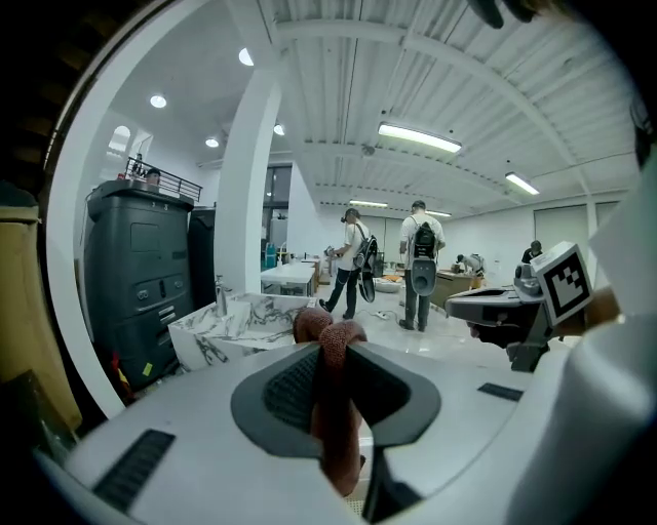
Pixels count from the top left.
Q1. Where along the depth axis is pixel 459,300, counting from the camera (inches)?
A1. around 7.0 inches

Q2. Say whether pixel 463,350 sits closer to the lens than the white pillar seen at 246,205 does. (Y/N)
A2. N

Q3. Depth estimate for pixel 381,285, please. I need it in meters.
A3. around 4.021 meters

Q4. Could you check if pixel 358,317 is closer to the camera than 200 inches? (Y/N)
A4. Y

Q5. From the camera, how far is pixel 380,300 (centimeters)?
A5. around 328.3 centimeters

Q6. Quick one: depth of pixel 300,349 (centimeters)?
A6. around 9.2 centimeters

